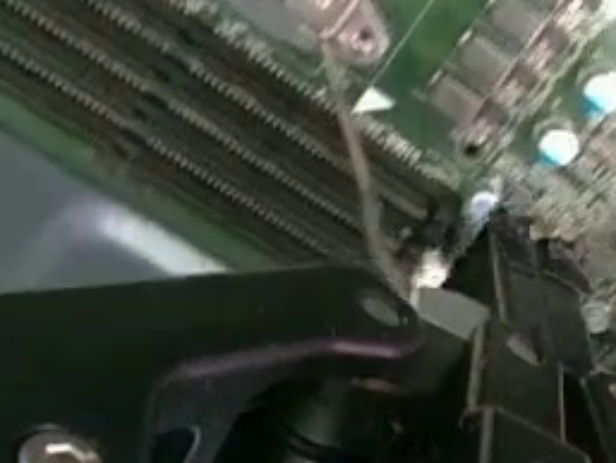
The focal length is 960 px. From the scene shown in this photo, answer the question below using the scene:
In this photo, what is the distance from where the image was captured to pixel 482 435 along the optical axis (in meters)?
0.091

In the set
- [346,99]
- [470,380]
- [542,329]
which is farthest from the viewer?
[346,99]

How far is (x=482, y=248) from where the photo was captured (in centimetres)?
15.2

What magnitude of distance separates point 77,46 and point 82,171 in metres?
0.028

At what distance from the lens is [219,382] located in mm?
92

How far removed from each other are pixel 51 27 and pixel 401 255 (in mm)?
87

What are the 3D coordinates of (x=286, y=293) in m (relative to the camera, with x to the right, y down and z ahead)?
(-0.002, 0.007, 0.105)

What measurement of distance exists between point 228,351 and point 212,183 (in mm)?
130

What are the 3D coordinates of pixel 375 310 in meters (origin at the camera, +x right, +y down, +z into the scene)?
(0.008, 0.009, 0.109)

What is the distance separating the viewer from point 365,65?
8.00 inches

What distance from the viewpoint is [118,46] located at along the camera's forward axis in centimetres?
20.9

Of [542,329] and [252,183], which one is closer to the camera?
[542,329]

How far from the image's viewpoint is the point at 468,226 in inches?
7.95

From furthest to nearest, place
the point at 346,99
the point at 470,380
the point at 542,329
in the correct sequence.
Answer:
the point at 346,99, the point at 542,329, the point at 470,380

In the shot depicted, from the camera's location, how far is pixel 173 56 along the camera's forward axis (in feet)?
0.681

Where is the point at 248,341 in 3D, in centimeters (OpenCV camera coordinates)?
(-0.6, 1.1, 9.5)

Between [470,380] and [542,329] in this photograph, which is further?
[542,329]

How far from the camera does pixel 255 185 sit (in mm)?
218

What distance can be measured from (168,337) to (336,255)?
13.3cm

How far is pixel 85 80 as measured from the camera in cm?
21.3

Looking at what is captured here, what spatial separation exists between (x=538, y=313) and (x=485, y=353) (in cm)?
2.2

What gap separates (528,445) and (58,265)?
0.475ft
